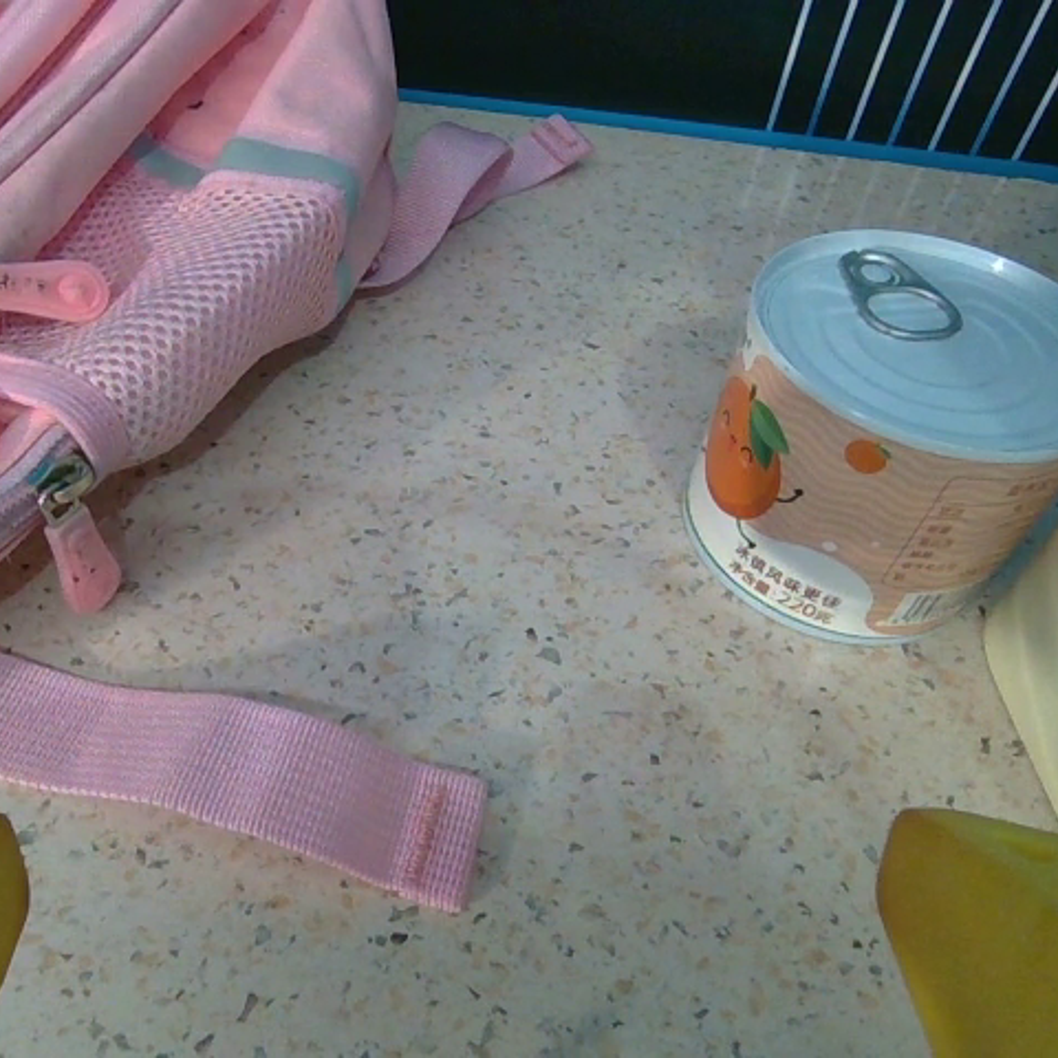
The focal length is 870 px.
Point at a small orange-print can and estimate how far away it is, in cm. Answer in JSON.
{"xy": [920, 430], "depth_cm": 15.9}
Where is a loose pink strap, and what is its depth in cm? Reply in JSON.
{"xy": [173, 761], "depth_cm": 16.6}
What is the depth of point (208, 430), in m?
0.24
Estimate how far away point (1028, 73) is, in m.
0.37
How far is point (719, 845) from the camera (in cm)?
16.8
